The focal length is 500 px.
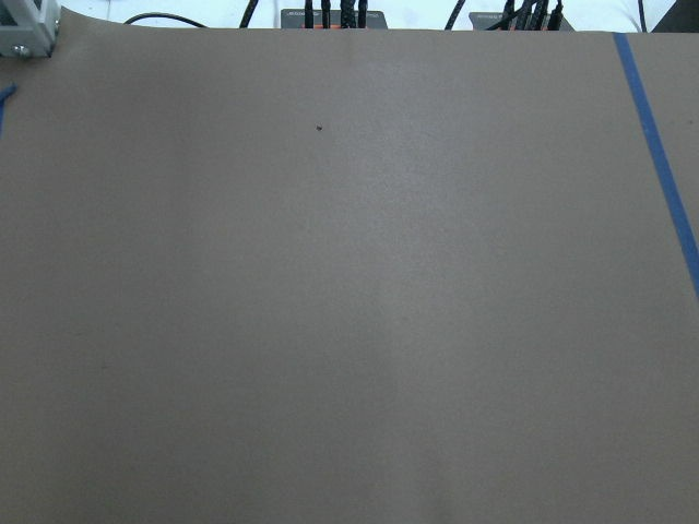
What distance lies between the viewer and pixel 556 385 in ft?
0.857

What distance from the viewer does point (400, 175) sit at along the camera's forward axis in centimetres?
30.1

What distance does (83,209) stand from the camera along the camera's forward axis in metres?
0.274

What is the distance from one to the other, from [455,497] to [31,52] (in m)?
0.340

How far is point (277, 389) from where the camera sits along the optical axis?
0.248m

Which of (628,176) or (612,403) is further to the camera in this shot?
(628,176)

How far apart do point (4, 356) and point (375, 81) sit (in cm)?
25.7

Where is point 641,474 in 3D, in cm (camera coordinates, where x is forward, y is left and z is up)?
(24.8, -14.4, -10.6)

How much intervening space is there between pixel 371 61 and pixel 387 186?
9.3 cm

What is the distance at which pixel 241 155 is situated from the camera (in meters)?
0.296

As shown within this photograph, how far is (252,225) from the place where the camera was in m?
0.280

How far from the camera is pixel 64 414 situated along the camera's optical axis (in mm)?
234

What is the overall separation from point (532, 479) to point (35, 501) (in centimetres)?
22.6

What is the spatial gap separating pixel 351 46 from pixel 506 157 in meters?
0.126

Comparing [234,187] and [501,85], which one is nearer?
[234,187]

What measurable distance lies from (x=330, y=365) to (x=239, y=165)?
12.7 cm

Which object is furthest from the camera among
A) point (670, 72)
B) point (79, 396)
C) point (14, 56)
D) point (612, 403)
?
point (670, 72)

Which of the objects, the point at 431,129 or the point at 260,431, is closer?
the point at 260,431

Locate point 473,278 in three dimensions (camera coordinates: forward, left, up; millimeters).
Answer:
(280, -68, -10)

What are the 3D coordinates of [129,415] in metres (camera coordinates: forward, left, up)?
(0.237, 0.104, -0.073)

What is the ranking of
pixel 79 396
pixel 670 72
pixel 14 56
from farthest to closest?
pixel 670 72
pixel 14 56
pixel 79 396

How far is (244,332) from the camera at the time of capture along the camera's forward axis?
25.7cm

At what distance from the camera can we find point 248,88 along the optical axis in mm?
314
